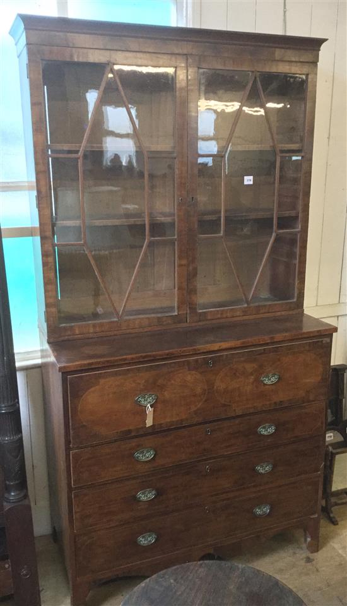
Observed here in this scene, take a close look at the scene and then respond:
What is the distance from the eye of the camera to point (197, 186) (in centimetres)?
174

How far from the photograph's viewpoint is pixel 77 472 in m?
1.59

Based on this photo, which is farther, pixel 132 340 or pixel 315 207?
pixel 315 207

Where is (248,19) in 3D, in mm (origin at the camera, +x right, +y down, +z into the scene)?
(293, -1113, 1987)

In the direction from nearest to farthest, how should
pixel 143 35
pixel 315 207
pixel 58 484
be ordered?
pixel 143 35 → pixel 58 484 → pixel 315 207

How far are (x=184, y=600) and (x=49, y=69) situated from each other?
4.95ft

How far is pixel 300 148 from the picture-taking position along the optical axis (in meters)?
1.85

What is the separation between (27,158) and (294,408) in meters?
1.30

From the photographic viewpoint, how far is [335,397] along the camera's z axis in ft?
7.37

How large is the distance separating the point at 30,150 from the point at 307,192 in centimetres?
99

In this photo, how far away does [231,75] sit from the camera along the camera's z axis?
1.70 meters

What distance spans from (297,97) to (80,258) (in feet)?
3.16

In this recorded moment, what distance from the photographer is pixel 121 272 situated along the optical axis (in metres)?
1.76

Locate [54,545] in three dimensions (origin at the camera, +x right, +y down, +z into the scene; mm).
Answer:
(-487, 990, 2072)

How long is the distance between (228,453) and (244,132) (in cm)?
113

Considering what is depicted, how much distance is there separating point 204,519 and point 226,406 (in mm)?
435

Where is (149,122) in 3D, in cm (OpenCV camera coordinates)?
(-8, -60, 167)

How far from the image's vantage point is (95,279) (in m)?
1.72

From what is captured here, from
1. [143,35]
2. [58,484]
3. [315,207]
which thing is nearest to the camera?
[143,35]

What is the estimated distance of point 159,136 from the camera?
66.1 inches

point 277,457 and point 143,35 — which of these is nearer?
point 143,35

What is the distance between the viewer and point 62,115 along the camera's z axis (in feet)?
5.18
